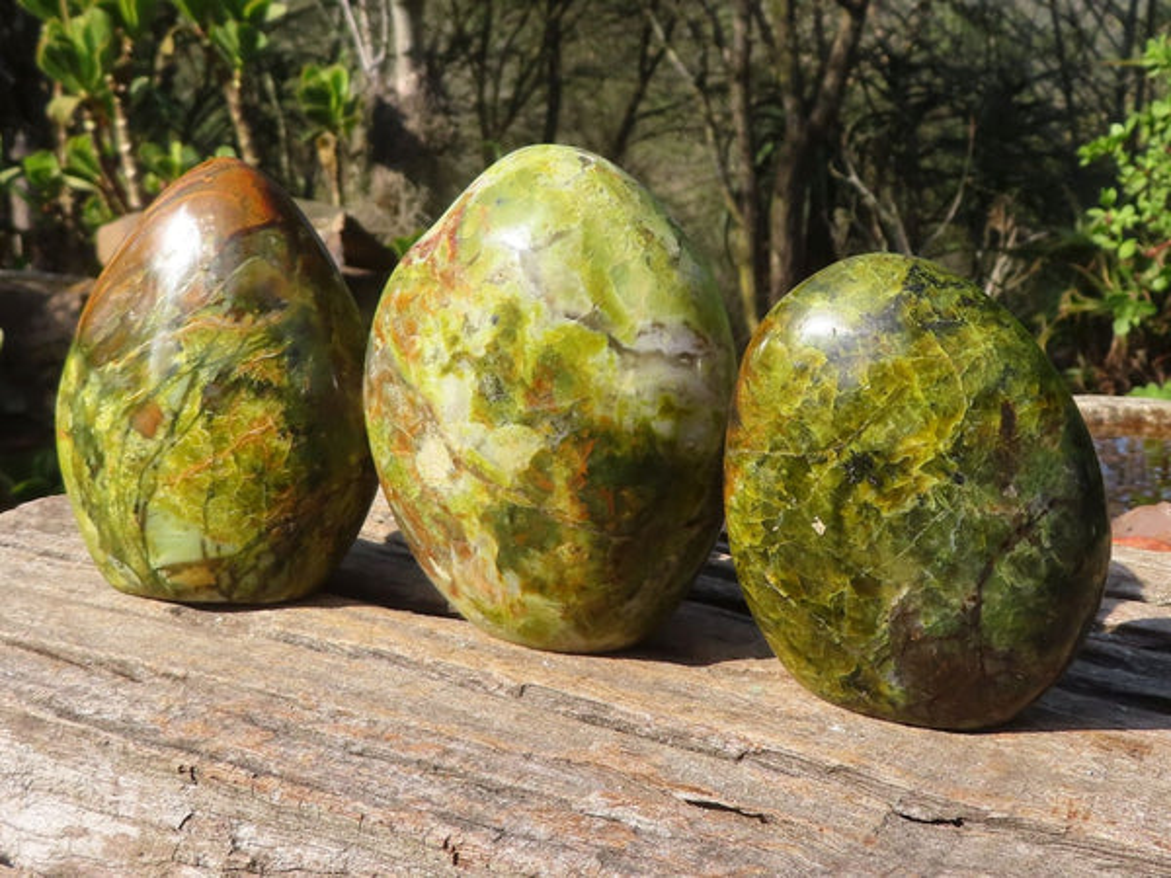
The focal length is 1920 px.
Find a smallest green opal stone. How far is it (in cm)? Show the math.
Position in the image: (912, 498)
Opposite edges: (846, 260), (978, 724)
Apparent span = √((978 − 846)² + (724 − 260)²) = 482 px
True span ≈ 10.5 cm
Depth = focal length × true span / apparent span = 1920 × 10.5 / 482 = 41.8 cm
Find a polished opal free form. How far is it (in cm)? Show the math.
Position in the image: (553, 404)
Opposite edges: (541, 147), (565, 650)
Apparent span = √((565 − 541)² + (650 − 147)²) = 504 px
True span ≈ 11.9 cm
Depth = focal length × true span / apparent span = 1920 × 11.9 / 504 = 45.3 cm
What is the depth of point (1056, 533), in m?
0.41
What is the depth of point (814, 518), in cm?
42.1
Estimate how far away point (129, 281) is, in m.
0.51
